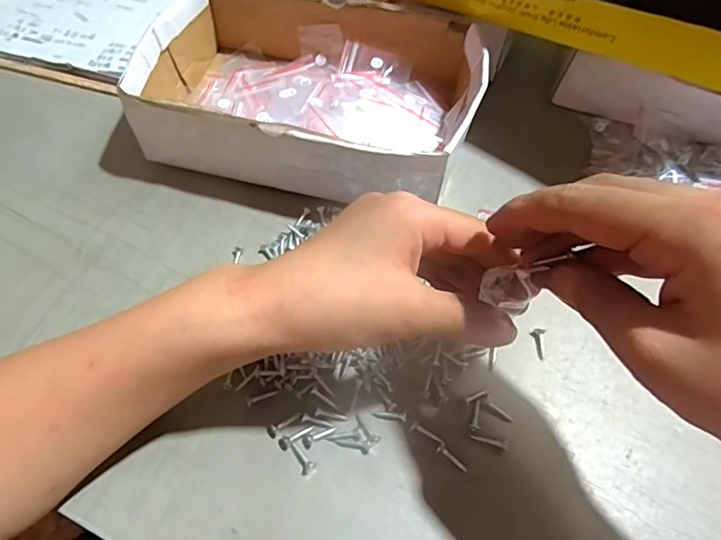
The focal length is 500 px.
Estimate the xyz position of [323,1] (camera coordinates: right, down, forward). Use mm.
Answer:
(-30, -220, 395)

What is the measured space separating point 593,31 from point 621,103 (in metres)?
0.096

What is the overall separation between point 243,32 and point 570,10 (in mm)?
272

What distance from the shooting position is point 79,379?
216 mm

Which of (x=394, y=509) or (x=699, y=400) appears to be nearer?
(x=699, y=400)

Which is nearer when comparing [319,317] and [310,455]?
[319,317]

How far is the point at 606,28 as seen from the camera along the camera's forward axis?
1.112 ft

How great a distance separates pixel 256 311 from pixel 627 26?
1.007 ft

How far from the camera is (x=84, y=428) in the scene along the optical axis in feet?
0.732

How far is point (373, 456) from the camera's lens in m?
0.280

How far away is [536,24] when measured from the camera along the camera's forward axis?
0.366 meters

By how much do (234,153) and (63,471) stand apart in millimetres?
213

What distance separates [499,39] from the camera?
1.385ft

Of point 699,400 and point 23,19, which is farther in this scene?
point 23,19

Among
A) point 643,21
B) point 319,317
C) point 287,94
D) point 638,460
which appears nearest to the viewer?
point 319,317

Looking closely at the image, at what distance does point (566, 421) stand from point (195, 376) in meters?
0.211

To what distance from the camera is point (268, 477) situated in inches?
10.67

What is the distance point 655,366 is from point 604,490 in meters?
0.144

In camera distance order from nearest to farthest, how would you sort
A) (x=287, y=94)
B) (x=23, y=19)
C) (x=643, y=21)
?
(x=643, y=21) → (x=287, y=94) → (x=23, y=19)

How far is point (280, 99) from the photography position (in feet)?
1.312

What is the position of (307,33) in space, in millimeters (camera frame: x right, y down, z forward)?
(-46, -205, 418)

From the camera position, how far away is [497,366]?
0.314 metres

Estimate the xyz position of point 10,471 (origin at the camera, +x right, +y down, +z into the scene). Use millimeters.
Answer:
(-152, 87, 212)
